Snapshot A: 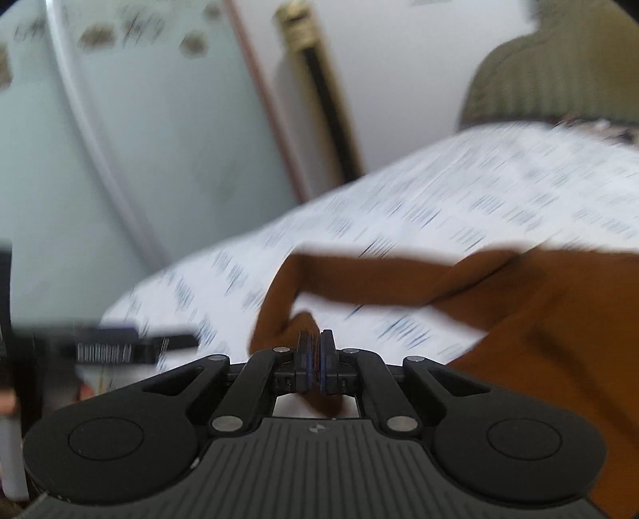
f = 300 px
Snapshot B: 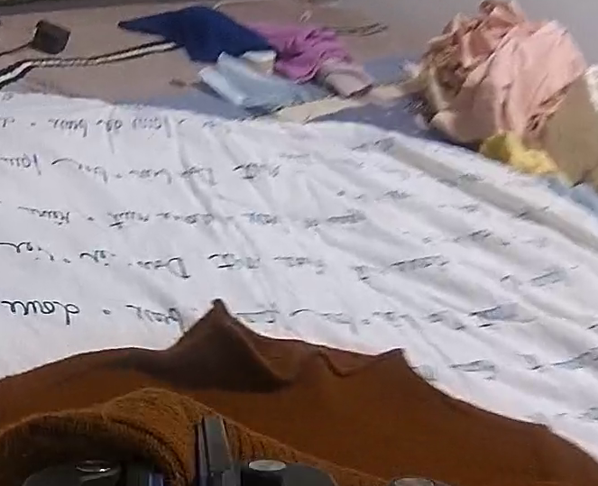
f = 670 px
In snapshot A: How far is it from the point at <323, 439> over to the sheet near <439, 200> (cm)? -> about 37cm
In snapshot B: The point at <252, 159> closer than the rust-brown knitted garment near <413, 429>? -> nope
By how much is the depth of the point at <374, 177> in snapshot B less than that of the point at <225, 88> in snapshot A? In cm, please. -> 12cm
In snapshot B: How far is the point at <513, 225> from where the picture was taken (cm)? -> about 72cm
